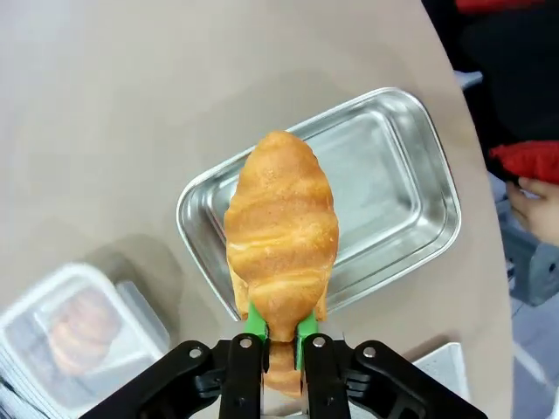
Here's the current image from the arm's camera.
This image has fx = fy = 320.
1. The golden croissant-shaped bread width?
4.1cm.
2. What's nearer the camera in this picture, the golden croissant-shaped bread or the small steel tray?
The golden croissant-shaped bread.
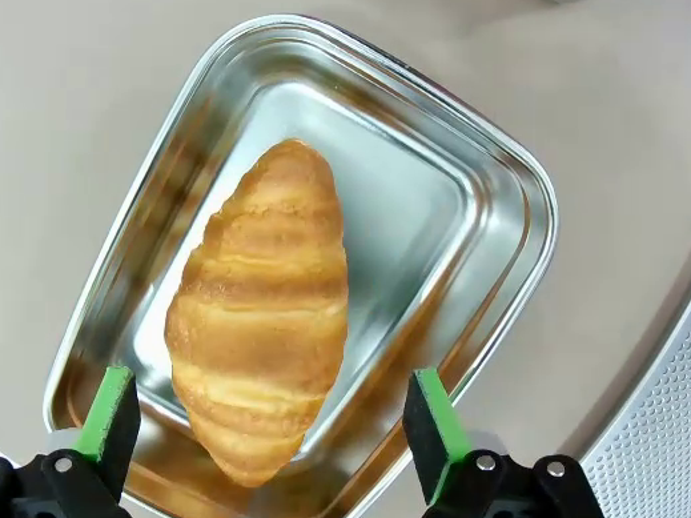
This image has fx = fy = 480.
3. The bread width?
6.3cm.
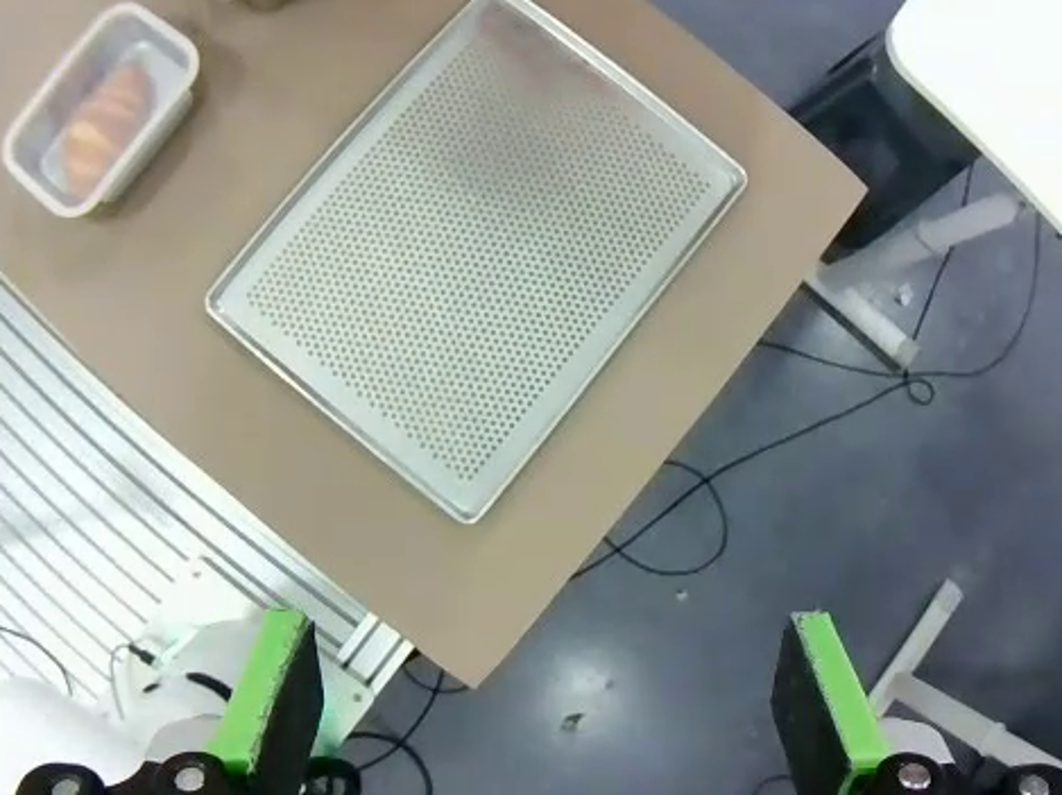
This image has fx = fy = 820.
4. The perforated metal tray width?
40.9cm.
